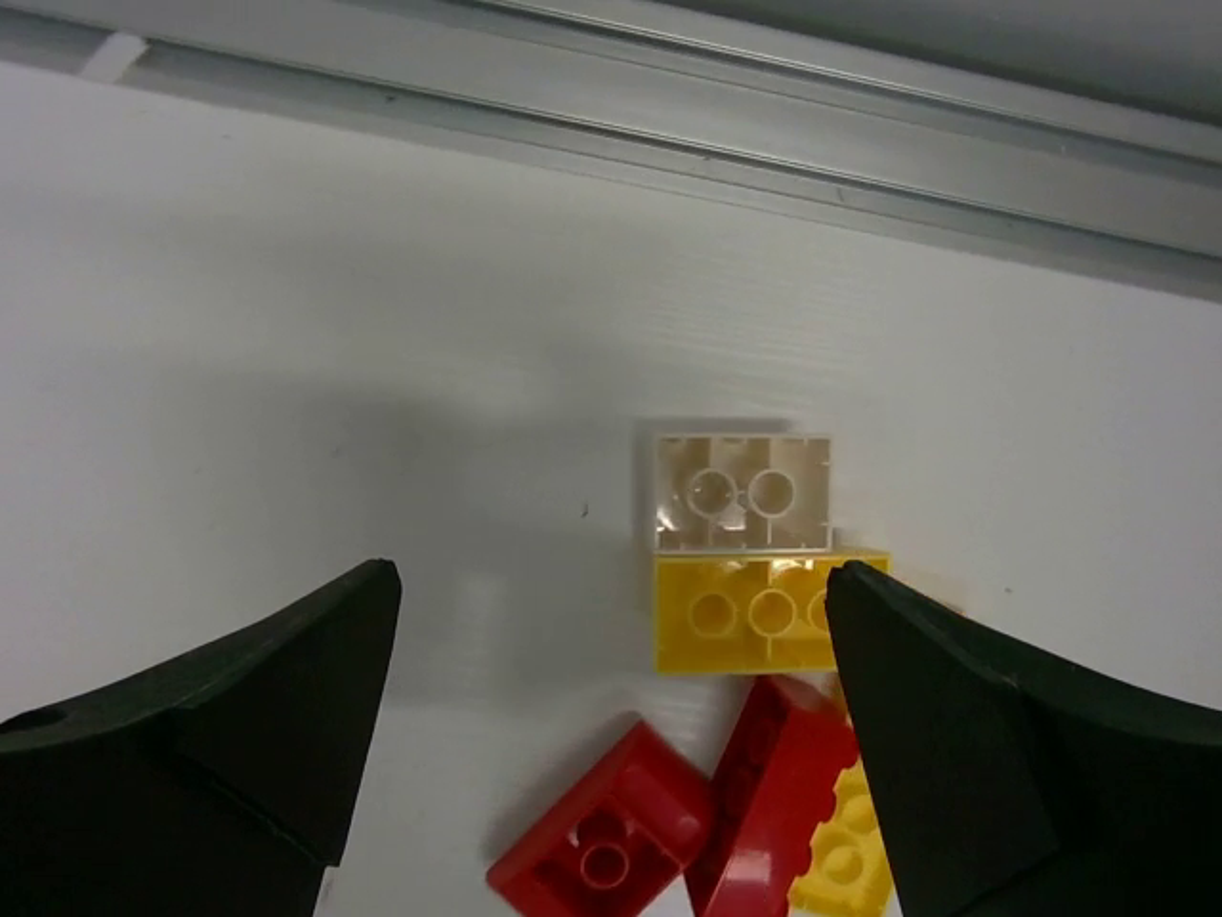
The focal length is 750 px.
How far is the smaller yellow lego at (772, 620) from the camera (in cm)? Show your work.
Physical size ~ 3.1 cm
Edge pixels: (770, 557), (774, 672)
Size in the image = sqrt((774 - 770)**2 + (672 - 557)**2) = 115 px
Depth = focal length * physical size / size in the image = 750 * 3.1 / 115 = 20.2 cm
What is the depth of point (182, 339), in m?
0.21
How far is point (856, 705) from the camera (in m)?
0.13
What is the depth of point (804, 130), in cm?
22.2
